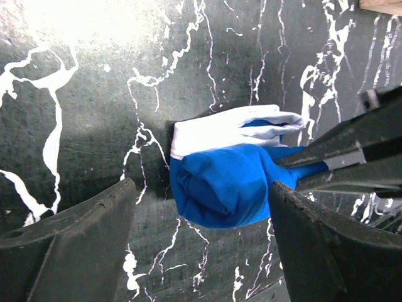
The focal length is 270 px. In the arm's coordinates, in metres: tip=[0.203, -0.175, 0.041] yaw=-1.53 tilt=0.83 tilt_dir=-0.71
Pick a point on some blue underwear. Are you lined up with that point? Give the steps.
Blue underwear: pixel (227, 185)
Where the gripper would land, going straight down: (201, 186)
Error right in the image ≈ 0.006 m
Error up in the image ≈ 0.004 m
Image right, in the arm's axes = (cos(yaw), sin(yaw)) = (cos(-1.53), sin(-1.53)) = (0.041, -0.999)
Image up, in the arm's axes = (-sin(yaw), cos(yaw)) = (0.999, 0.041)
Move = error right × image right + error up × image up = 0.006 × (0.041, -0.999) + 0.004 × (0.999, 0.041) = (0.004, -0.006) m
Goal = tip + move = (0.203, -0.175) + (0.004, -0.006) = (0.207, -0.181) m
Length of the move = √(0.004² + (-0.006)²) = 0.007 m
Lined up (within 0.02 m)? 0.007 < 0.02, so yes
